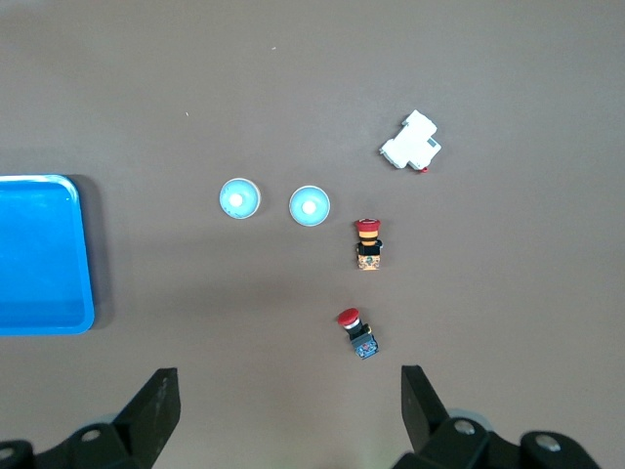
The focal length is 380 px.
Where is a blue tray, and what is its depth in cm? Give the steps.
Position in the image: (46, 298)
Opposite edges: (44, 176), (47, 334)
Size in pixels = sqrt((47 - 44)**2 + (334 - 176)**2) = 158 px
Actual size ~ 26.0 cm
Depth = focal length * actual size / size in pixels = 380 * 26.0 / 158 = 62.5 cm
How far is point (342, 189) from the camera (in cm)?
59.9
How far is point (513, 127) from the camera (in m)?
0.574
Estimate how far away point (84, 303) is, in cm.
61.0
